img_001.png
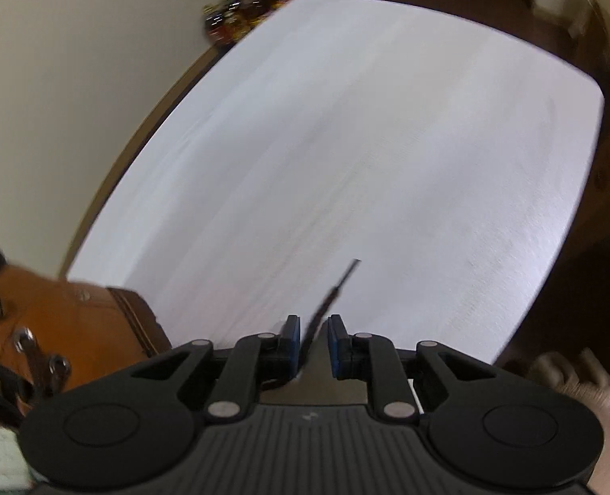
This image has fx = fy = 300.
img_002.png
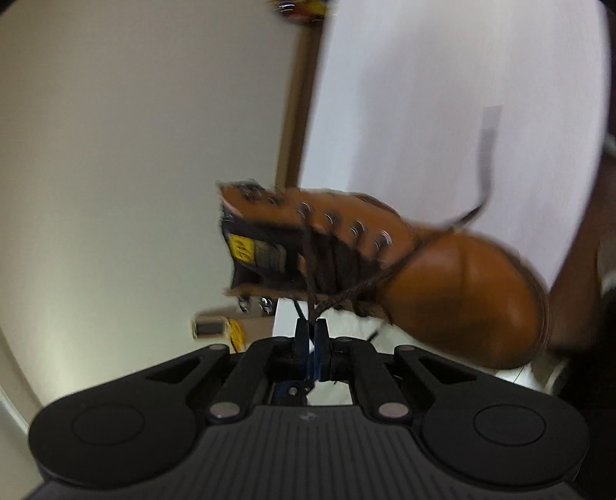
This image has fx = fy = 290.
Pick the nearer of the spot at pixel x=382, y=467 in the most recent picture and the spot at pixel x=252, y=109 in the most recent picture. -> spot at pixel x=382, y=467 in the most recent picture
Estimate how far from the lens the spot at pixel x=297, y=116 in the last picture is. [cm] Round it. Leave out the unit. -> 166
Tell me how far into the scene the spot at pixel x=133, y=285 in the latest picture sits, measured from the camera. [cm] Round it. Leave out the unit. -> 156
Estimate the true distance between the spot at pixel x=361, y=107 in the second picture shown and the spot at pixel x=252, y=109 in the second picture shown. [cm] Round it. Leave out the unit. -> 150
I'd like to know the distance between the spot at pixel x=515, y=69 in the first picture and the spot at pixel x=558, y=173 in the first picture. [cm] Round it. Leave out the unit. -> 10
